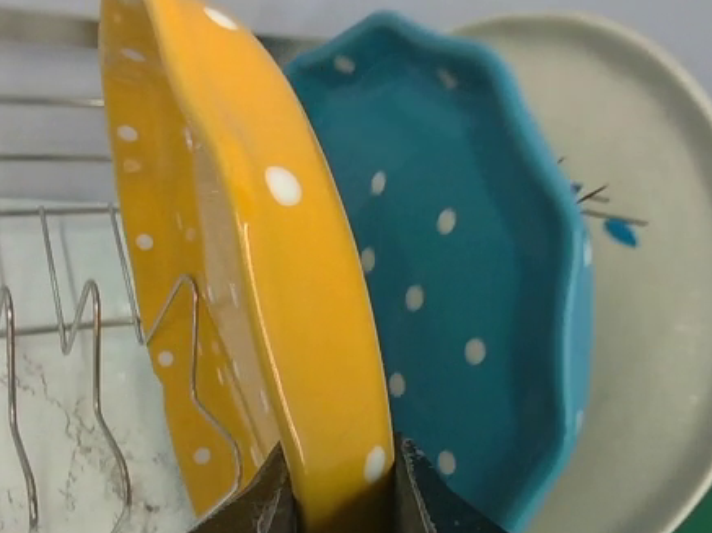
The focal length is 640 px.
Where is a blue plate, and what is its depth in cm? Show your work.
Pixel: (476, 313)
Opposite edges: (394, 15), (542, 496)
Span in the image = √((542 − 394)² + (496 − 15)²) = 503 px
True span ≈ 14.6 cm
Depth = focal length × true span / span in the image = 640 × 14.6 / 503 = 18.6 cm
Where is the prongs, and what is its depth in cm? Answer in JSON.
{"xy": [10, 395], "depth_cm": 27.1}
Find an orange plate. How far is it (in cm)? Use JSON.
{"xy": [250, 264], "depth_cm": 11.0}
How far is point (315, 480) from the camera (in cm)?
11.6
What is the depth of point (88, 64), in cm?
24.8
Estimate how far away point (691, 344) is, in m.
0.176
